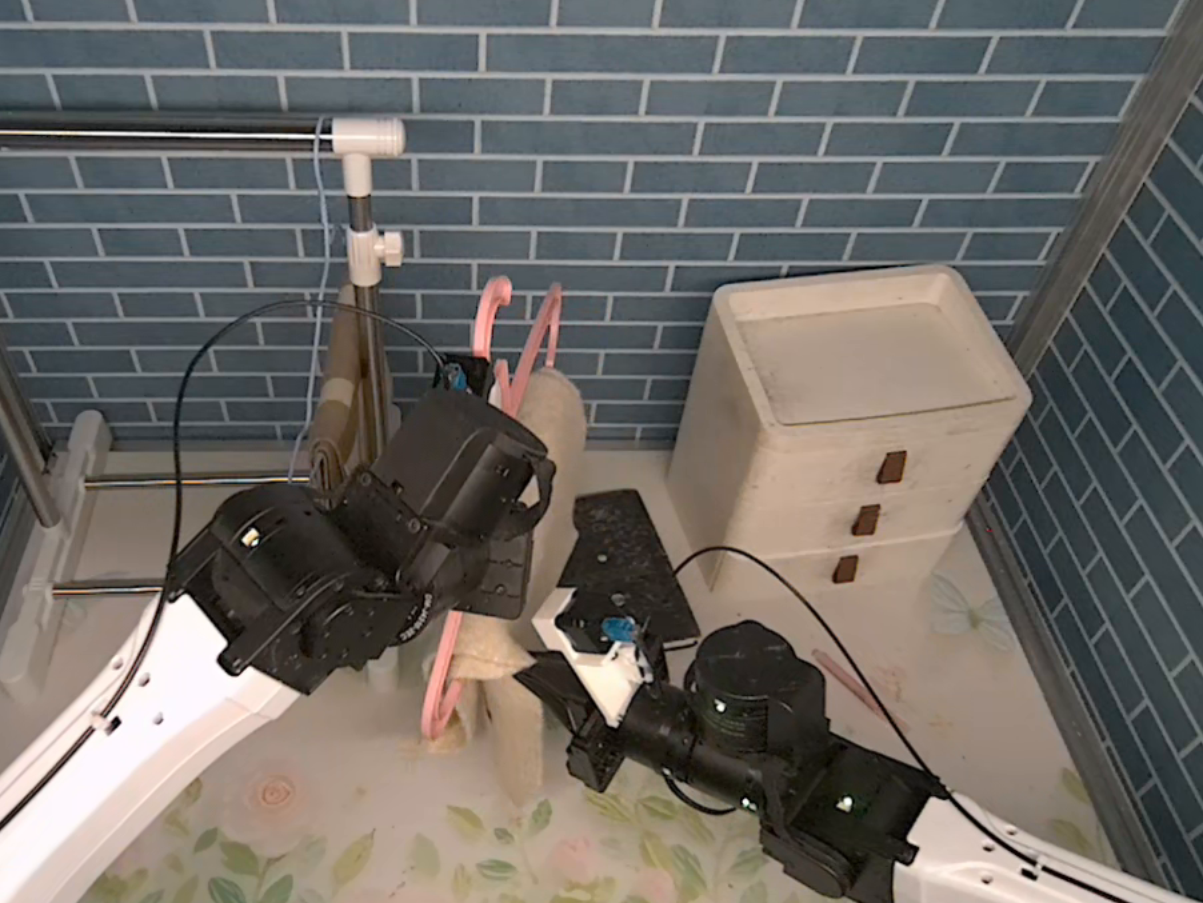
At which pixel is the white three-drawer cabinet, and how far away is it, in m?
(836, 432), 0.909 m
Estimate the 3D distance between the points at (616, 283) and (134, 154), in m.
0.52
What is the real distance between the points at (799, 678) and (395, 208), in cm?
67.5
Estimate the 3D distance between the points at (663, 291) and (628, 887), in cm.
63.1
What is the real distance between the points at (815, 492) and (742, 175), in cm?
32.8
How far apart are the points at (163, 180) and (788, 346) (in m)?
0.66
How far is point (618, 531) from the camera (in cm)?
112.4
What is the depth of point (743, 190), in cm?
100.0
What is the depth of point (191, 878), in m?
0.89
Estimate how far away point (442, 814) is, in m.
0.93
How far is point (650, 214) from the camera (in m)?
1.02
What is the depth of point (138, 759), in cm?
40.2
